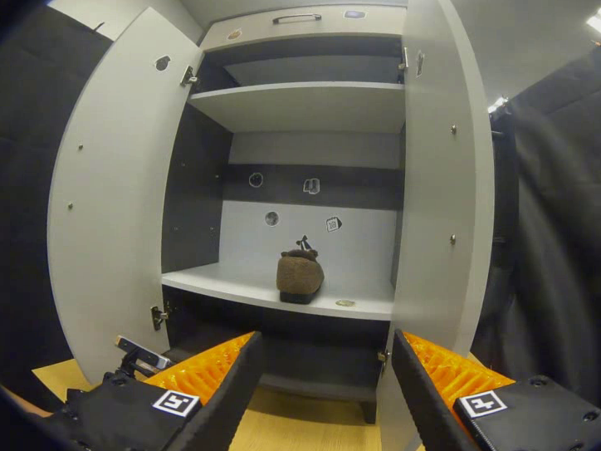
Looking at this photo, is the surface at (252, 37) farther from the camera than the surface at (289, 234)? no
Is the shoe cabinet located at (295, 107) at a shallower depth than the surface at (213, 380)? no
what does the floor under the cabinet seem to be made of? it looks like light wood or a wood-effect laminate.
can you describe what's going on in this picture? a gripper with orange fingers is in front of a tall white and dark grey cabinet with both doors open. a brown, fuzzy-looking object sits on one of the shelves, and there are several stickers on the cabinet. dark sheets hang on either side.
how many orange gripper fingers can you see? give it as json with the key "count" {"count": 2}
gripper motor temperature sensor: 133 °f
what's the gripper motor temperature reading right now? 133 °f
